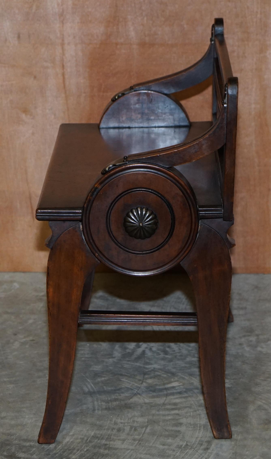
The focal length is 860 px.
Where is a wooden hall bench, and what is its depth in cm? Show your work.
Position in the image: (145, 218)
Edges: (52, 440), (219, 18)
Size in the image = √((219 - 52)² + (440 - 18)²) = 454 px
Real size ≈ 90.2 cm
Depth = focal length × real size / size in the image = 860 × 90.2 / 454 = 170.9 cm
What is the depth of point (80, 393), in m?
1.963
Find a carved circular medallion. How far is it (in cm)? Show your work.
Position in the image: (140, 219)
Edges: (84, 232), (196, 205)
Size in the image = √((196 - 84)² + (232 - 205)²) = 115 px
Real size ≈ 22.0 cm
Depth = focal length × real size / size in the image = 860 × 22.0 / 115 = 164.5 cm
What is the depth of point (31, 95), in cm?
222.8
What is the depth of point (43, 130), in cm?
227.5
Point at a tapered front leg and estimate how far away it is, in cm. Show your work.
Position in the image: (63, 320)
Edges: (50, 442), (76, 225)
Size in the image = √((76 - 50)² + (442 - 225)²) = 219 px
Real size ≈ 44.1 cm
Depth = focal length × real size / size in the image = 860 × 44.1 / 219 = 173.2 cm
